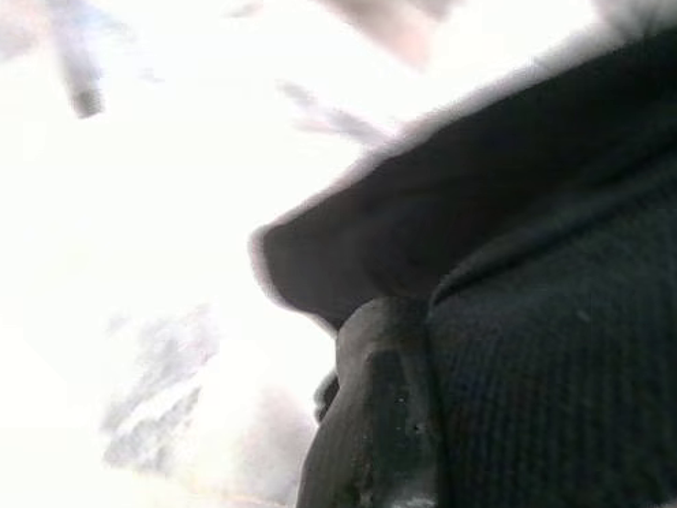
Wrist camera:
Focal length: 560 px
Query: Order the spot at pixel column 145, row 251 and the spot at pixel column 285, row 25 by distance to the camera: which is closest?
A: the spot at pixel column 285, row 25
B: the spot at pixel column 145, row 251
Result: B
Query: What depth would a depth sensor at the camera report for the spot at pixel column 245, row 378?
A: 48.9cm
B: 73.3cm
Result: B
Query: Let me check the distance from the spot at pixel column 285, row 25 to the spot at pixel column 245, row 378.
A: 16.0cm
B: 58.4cm
C: 8.4cm
D: 30.5cm
Result: B
Query: How far is the spot at pixel column 146, row 234 from me, looking through this camera?
A: 76.7cm
B: 43.3cm
Result: A
Query: Camera distance of the spot at pixel column 133, row 41?
A: 86.1cm
B: 126.5cm
Result: A
Query: Judging by depth only, is the spot at pixel column 150, row 436 nearer to the viewer than the spot at pixel column 265, row 68?
A: Yes
B: No
Result: A
